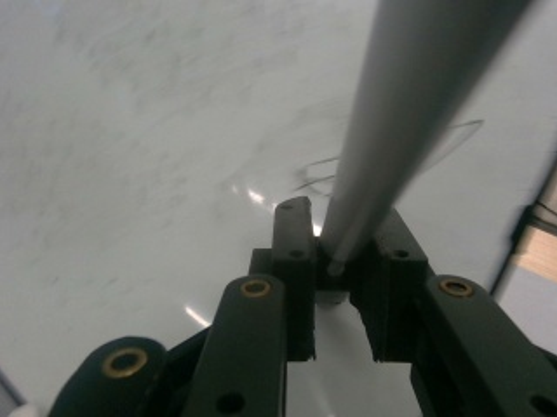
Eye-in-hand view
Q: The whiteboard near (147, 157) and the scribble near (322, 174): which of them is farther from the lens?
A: whiteboard
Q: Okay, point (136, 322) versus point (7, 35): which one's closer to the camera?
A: point (136, 322)
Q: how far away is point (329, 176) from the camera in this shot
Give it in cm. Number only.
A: 13.5
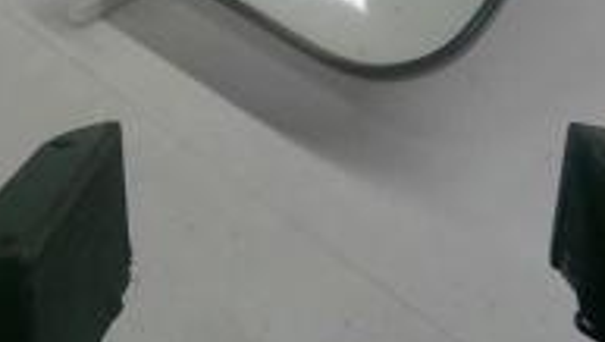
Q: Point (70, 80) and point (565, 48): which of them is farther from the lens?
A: point (565, 48)
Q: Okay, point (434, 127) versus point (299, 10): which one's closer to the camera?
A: point (299, 10)
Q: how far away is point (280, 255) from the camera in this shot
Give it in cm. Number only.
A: 17.9
